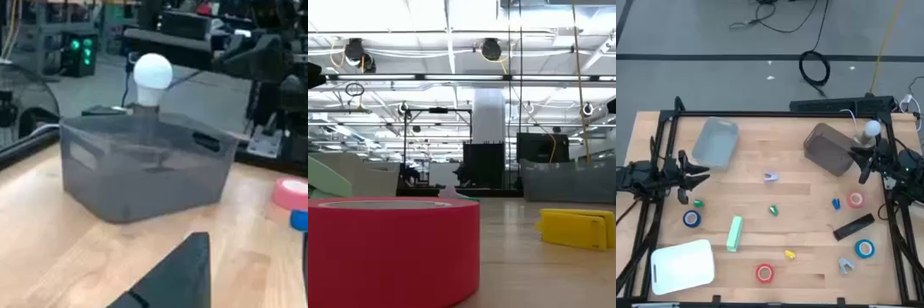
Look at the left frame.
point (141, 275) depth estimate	42 cm.
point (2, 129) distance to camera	263 cm.
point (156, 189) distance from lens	52 cm.
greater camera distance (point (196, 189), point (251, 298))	Point (196, 189).
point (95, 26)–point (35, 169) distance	446 cm.
